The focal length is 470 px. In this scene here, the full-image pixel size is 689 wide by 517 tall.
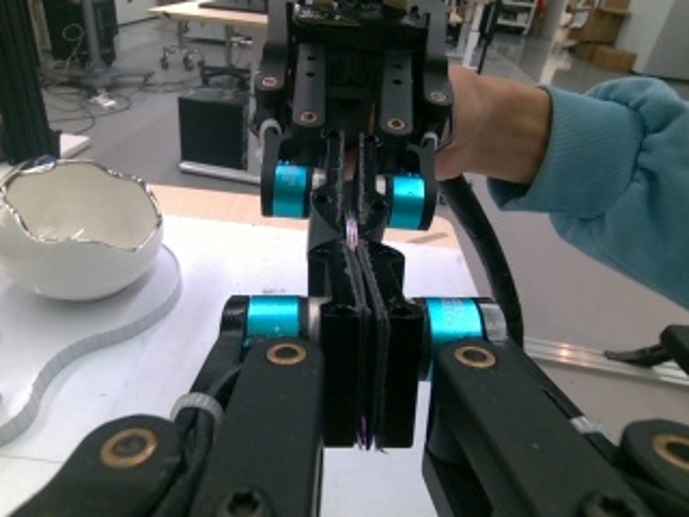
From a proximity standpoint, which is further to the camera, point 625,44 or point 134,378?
point 625,44

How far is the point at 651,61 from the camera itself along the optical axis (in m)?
4.582

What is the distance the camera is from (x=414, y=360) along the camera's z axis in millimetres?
80

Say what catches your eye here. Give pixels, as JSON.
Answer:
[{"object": "white bowl", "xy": [80, 231]}]

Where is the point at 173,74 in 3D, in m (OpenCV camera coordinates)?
(-1.378, -1.480, 3.639)

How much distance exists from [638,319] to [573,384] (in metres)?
0.537

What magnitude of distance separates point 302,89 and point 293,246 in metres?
0.377

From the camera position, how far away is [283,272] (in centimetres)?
48.6

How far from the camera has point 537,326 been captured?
1.625m

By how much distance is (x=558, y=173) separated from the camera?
26.9 cm

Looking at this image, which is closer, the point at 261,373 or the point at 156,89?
the point at 261,373

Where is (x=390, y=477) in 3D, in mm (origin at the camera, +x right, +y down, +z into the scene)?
(30, 144, 310)

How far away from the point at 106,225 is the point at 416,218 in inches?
14.79

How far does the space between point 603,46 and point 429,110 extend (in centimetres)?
575.8

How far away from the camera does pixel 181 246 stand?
19.63 inches

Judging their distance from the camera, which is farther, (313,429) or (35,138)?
(35,138)

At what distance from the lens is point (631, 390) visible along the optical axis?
1.399m

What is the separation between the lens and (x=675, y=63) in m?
4.570
